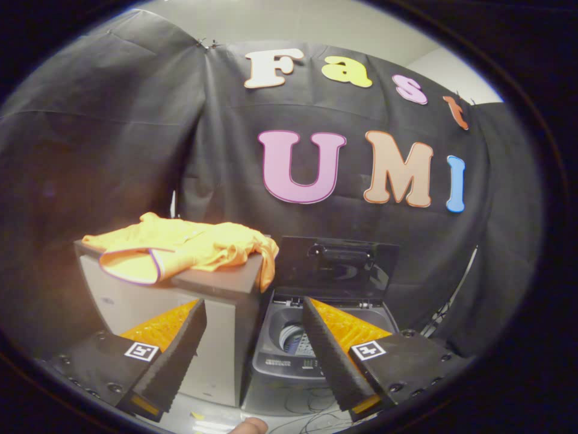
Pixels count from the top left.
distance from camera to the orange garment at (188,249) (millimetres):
269
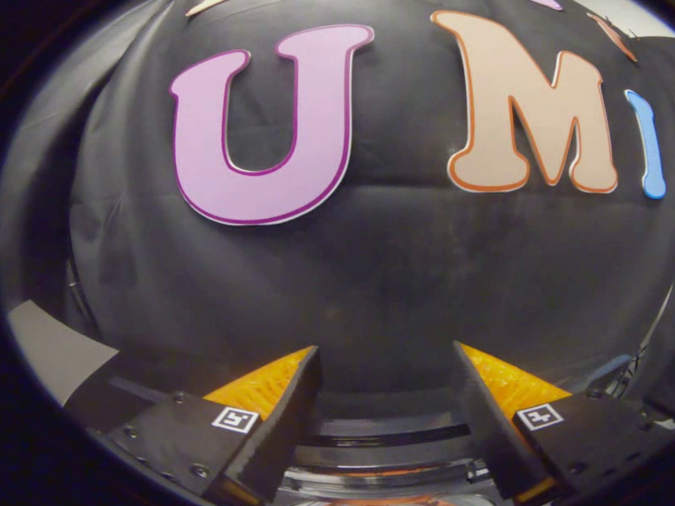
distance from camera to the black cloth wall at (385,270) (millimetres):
313
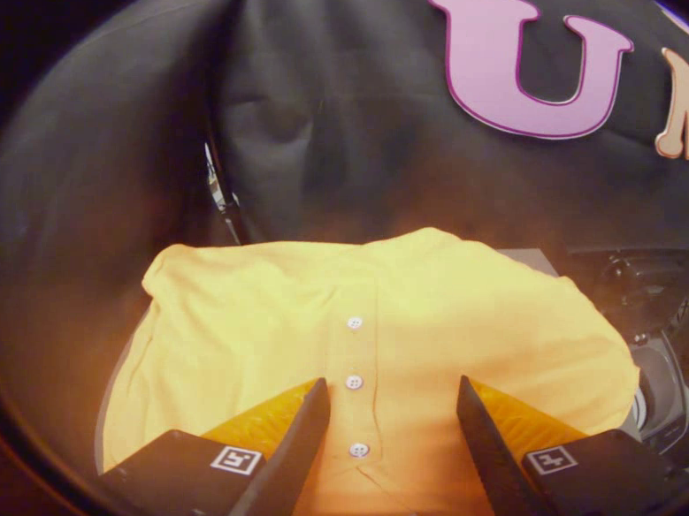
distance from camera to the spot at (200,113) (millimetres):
328
